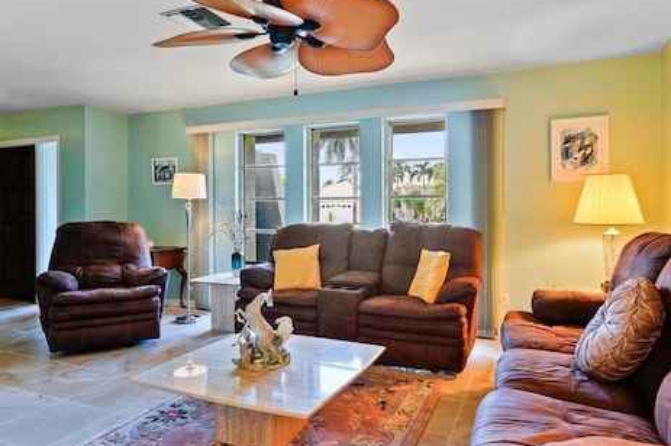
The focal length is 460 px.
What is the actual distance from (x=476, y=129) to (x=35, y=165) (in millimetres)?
5557

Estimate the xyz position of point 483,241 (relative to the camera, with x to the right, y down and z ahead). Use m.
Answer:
(1.35, 0.17, 4.13)

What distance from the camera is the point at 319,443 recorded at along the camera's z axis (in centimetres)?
224

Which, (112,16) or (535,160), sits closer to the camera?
(112,16)

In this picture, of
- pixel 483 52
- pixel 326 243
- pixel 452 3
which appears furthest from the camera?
pixel 326 243

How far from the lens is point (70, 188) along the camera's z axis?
564 cm

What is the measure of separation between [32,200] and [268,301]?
5.25m

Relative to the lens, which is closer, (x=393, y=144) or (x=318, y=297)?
(x=318, y=297)

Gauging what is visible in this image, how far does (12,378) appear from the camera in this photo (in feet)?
10.4

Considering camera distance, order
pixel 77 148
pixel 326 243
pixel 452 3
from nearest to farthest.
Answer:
pixel 452 3 → pixel 326 243 → pixel 77 148

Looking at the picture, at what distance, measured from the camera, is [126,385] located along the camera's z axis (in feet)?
9.95

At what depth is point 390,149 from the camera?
470 centimetres

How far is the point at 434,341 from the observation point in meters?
3.22

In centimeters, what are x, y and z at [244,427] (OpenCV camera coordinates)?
(-42, 96, 214)

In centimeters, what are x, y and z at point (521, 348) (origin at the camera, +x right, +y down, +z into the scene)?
(95, 64, 230)

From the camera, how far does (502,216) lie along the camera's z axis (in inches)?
163

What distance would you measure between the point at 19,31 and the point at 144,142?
2.71 meters

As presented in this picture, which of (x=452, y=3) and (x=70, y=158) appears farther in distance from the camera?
(x=70, y=158)

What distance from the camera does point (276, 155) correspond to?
5.32 metres

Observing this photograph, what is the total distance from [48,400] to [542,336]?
2.91 m

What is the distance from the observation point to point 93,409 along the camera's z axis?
267 centimetres

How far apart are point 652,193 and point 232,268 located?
4.07 m

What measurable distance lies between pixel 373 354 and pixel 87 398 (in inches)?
70.0
